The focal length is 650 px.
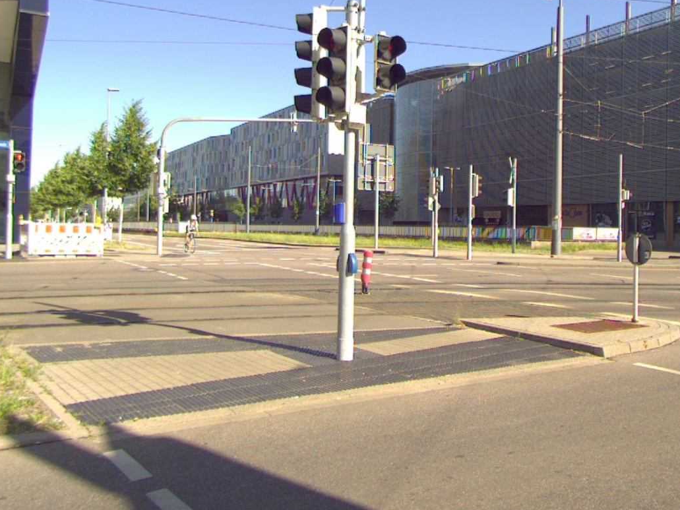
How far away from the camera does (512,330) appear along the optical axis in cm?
795

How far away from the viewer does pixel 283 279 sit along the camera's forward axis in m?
14.5

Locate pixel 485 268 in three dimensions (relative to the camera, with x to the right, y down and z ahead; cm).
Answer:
(411, 36, 1828)

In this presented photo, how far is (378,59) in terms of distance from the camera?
6.41 metres

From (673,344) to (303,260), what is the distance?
45.7ft

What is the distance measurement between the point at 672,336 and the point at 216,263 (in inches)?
511

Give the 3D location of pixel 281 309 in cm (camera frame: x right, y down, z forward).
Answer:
(-86, 76, 968)

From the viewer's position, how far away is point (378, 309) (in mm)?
9726

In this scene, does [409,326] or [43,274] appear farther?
[43,274]

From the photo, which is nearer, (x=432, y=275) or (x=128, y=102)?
(x=432, y=275)

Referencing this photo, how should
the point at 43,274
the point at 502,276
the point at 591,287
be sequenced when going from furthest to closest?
the point at 502,276, the point at 43,274, the point at 591,287

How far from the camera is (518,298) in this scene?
11.3m

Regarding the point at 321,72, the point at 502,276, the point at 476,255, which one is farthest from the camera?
the point at 476,255

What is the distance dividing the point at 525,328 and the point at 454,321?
3.50ft

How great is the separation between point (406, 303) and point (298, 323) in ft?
8.59

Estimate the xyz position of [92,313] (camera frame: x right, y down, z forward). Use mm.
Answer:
(-3295, 745, 8826)

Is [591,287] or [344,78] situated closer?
[344,78]

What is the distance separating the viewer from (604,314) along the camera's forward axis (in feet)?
29.2

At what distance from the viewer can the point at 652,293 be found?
12.7 meters

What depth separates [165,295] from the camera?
10956mm

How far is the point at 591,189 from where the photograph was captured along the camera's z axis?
71904 millimetres

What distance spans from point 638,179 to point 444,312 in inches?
2559

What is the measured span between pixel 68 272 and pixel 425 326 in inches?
421
